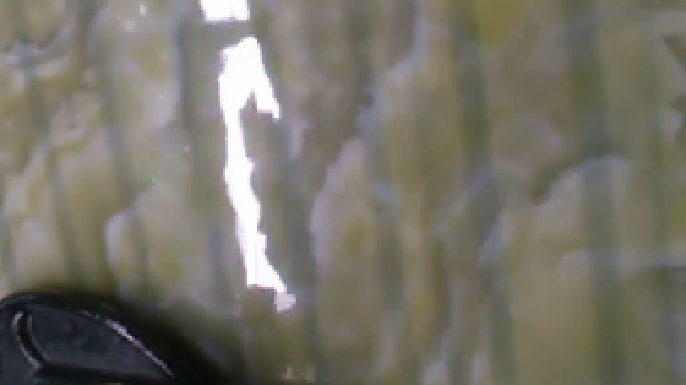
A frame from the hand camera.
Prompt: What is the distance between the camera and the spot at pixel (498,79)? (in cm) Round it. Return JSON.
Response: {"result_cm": 37}

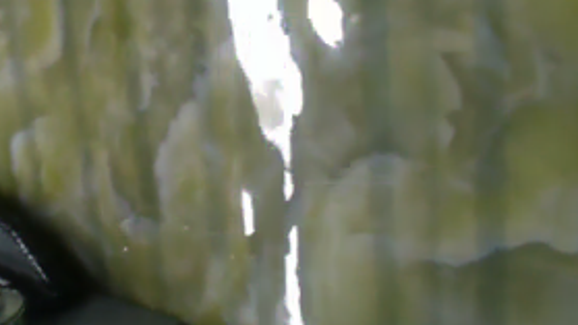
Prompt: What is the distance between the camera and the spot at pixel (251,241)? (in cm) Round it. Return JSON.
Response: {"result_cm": 38}

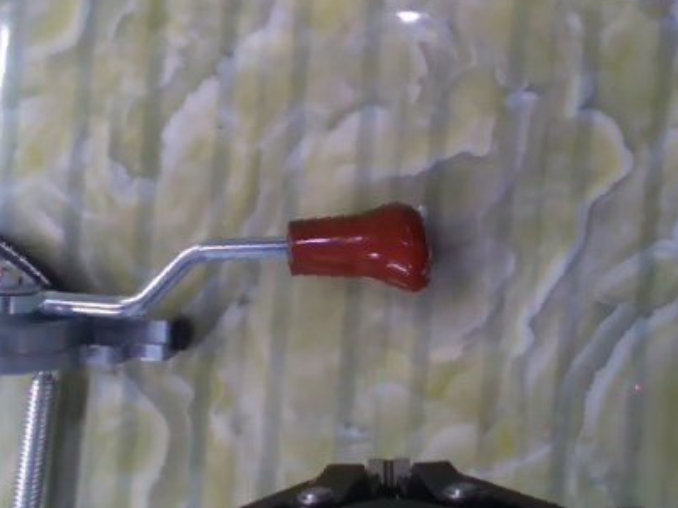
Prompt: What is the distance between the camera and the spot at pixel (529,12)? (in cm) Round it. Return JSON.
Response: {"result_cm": 42}

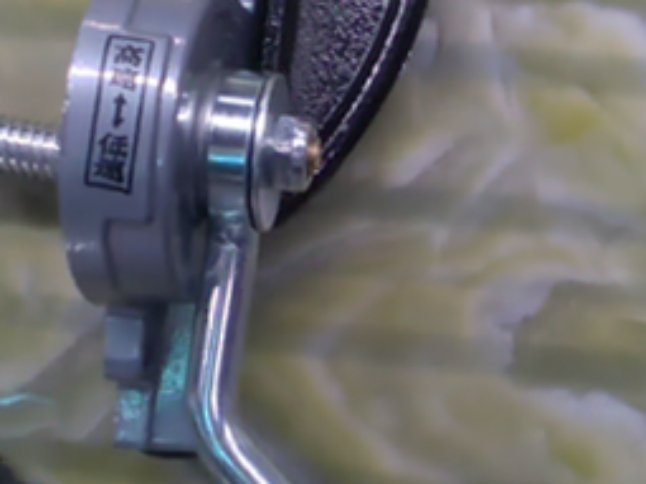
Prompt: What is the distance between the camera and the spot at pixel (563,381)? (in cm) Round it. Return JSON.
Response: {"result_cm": 31}

